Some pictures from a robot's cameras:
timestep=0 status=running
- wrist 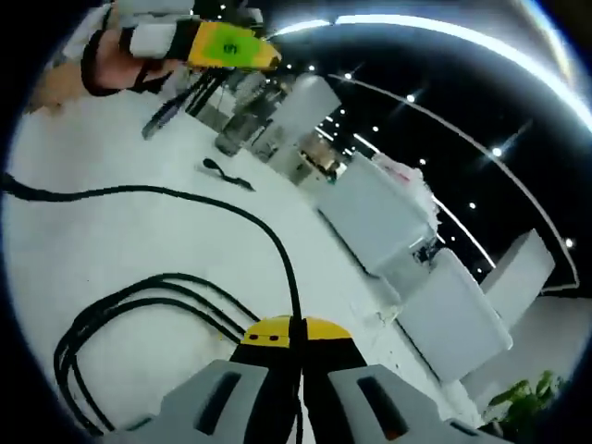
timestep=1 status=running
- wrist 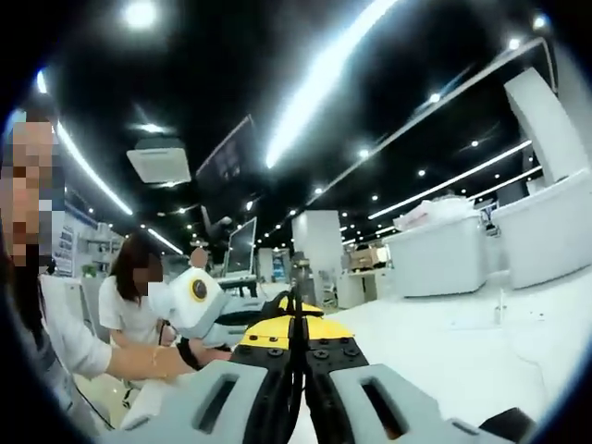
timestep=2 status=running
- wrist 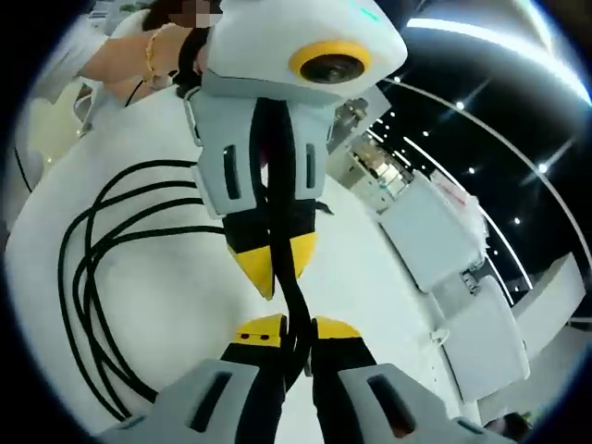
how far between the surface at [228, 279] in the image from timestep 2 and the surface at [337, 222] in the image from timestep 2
The surface at [337, 222] in the image from timestep 2 lies at a distance from the surface at [228, 279] in the image from timestep 2 of about 31.7 centimeters.
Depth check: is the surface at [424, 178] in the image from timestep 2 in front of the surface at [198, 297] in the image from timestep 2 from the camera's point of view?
nope
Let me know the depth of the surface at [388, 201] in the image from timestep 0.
The estimated depth of the surface at [388, 201] in the image from timestep 0 from the camera is 60.8 centimeters.
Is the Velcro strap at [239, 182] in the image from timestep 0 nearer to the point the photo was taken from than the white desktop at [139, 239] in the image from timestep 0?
nope
